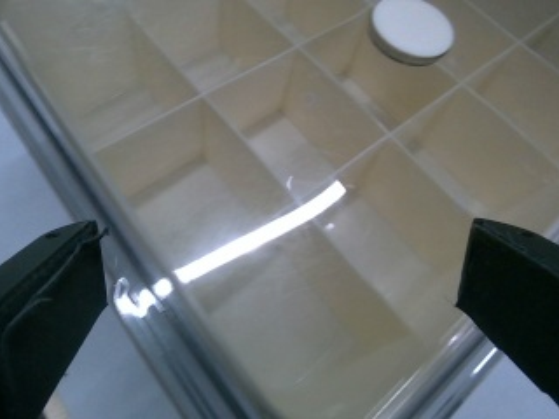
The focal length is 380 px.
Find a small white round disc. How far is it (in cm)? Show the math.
Pixel: (413, 35)
Edges: (371, 32), (453, 32)
Apparent size = 453 - 371 = 82 px
Actual size ≈ 3.6 cm
Distance from the camera = focal length · actual size / apparent size = 380 · 3.6 / 82 = 16.7 cm
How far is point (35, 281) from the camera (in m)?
0.066
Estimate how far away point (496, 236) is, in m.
0.077
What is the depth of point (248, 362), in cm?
16.8
